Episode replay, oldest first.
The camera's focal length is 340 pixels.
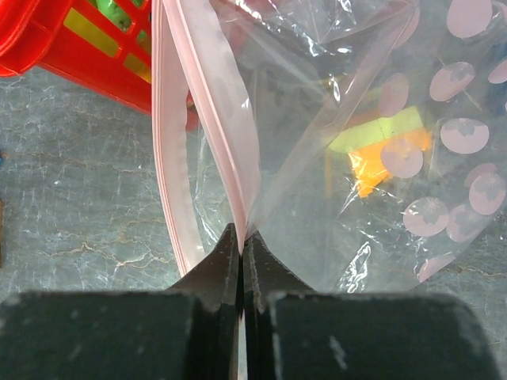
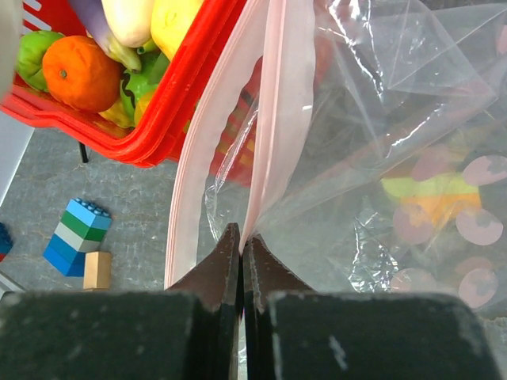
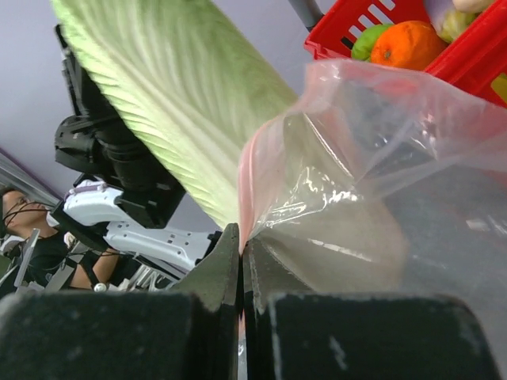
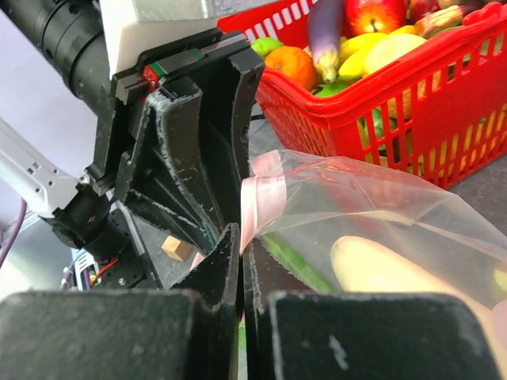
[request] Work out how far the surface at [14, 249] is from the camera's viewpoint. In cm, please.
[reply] 71.8
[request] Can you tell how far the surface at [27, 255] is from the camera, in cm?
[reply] 68.7
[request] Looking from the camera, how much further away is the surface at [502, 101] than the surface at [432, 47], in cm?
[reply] 10.3
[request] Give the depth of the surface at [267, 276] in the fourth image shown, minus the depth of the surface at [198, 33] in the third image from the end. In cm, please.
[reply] -10.2
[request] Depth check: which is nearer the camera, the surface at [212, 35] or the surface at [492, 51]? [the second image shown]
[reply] surface at [212, 35]
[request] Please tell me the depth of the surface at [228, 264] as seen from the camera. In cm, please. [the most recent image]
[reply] 9.7
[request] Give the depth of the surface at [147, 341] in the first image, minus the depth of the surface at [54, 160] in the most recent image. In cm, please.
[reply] -74.3
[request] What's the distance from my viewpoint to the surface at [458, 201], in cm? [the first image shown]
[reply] 29.6
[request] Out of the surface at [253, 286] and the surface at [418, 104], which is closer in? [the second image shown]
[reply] surface at [253, 286]
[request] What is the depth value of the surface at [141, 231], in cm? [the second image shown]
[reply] 47.7
